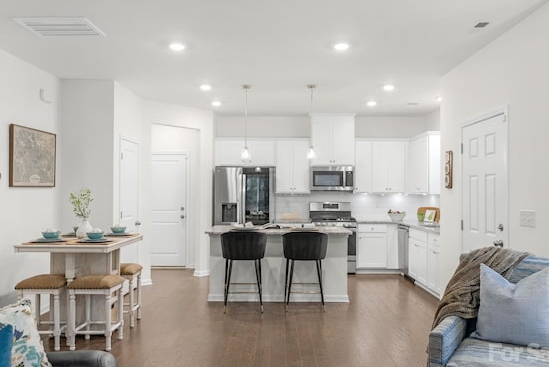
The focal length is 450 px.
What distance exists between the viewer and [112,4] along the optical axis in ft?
11.0

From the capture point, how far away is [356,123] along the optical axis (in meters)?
8.08

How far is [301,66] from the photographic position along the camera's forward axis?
4.94m

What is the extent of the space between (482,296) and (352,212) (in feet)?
17.8

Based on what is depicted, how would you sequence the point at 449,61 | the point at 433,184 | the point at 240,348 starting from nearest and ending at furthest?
1. the point at 240,348
2. the point at 449,61
3. the point at 433,184

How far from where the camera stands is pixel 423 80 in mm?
5537

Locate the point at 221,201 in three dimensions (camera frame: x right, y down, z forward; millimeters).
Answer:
(-857, 286, 7394)

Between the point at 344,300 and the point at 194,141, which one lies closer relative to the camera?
the point at 344,300

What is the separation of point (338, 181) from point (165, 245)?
3.23 metres

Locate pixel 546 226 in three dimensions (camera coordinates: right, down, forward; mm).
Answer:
(1953, 306, 3272)

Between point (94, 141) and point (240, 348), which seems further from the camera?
point (94, 141)

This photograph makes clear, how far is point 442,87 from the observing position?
535cm

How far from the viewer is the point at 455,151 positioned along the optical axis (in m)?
4.95

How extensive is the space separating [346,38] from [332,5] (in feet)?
2.38

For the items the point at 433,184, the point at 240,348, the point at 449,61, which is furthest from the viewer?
the point at 433,184

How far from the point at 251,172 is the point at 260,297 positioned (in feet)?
9.36

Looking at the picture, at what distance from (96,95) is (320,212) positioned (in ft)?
13.4

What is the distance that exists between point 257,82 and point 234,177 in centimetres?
215

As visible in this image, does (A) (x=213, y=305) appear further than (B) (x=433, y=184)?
No

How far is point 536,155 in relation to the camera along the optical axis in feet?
11.2

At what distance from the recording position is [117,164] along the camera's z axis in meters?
5.65

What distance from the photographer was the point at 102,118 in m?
5.52

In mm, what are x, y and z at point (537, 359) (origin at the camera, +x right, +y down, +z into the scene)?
(1309, 875, 2262)
